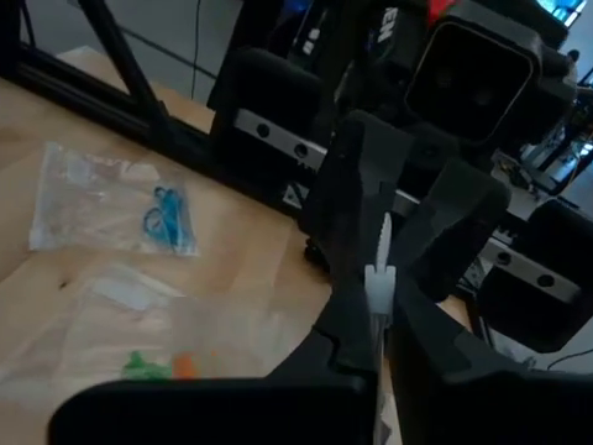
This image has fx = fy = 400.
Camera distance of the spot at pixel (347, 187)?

164 mm

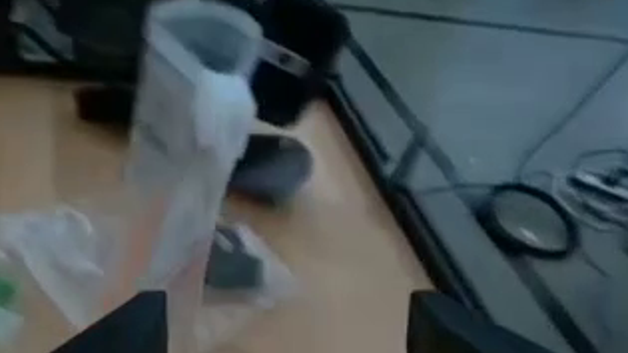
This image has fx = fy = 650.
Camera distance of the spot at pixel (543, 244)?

1909 mm

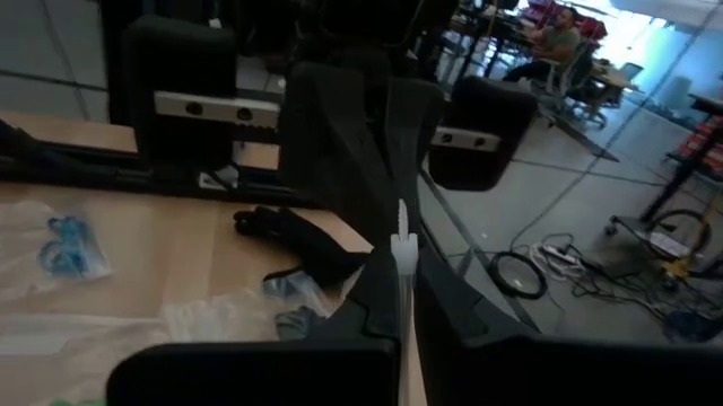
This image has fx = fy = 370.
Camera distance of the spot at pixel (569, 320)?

1650 mm

